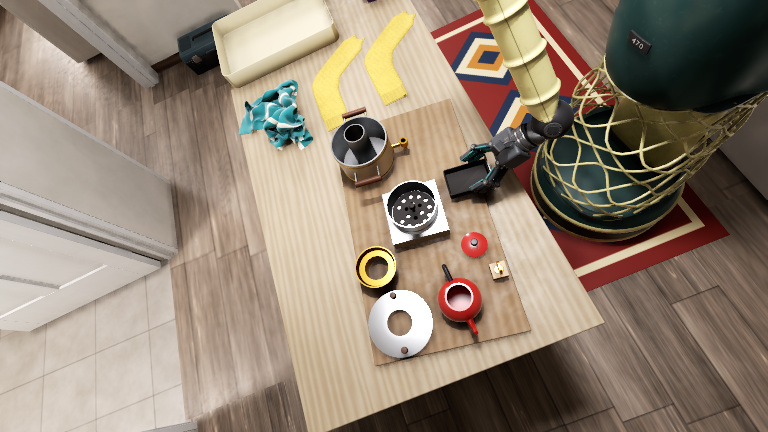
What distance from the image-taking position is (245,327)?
1853 millimetres

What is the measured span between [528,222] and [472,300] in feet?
0.888

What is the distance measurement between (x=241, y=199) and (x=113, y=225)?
0.616 meters

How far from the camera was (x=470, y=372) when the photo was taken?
861 mm

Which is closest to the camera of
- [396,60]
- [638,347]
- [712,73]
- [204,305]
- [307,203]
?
[712,73]

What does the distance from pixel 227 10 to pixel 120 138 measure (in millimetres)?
1151

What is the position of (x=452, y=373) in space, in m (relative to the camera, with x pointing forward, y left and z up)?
(0.869, -0.160, -0.368)

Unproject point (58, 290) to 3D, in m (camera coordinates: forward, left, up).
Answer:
(1.912, 1.674, -0.383)

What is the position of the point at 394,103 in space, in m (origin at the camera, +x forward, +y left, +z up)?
(1.191, -0.034, 0.360)

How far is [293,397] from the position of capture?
1.676 m

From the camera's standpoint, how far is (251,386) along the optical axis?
173.9 cm

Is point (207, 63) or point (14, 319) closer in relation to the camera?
point (14, 319)

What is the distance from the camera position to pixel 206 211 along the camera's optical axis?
2173 millimetres

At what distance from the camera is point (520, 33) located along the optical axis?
67.1 centimetres

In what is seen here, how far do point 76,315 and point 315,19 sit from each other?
6.927 ft

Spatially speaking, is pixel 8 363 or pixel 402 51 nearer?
pixel 402 51

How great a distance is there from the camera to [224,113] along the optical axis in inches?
95.65

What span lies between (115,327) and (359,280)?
6.015 feet

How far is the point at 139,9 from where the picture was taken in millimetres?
2349

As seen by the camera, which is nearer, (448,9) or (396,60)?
(396,60)

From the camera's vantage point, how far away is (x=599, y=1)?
2063 mm

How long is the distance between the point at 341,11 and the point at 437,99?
57.9cm

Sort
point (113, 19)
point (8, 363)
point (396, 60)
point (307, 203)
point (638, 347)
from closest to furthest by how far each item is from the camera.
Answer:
1. point (307, 203)
2. point (396, 60)
3. point (638, 347)
4. point (8, 363)
5. point (113, 19)
